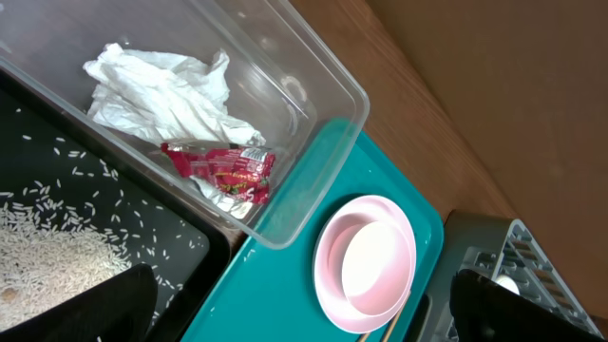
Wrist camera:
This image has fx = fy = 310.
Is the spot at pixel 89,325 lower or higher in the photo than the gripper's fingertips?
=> lower
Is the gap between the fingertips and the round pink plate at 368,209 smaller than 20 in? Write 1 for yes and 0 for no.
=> 1
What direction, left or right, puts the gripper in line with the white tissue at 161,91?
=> left
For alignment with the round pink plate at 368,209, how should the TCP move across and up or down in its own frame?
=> right 3.4 in; down 6.6 in
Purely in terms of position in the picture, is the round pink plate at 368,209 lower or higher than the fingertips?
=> higher
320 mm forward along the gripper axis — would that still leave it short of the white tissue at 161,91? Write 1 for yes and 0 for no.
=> 0
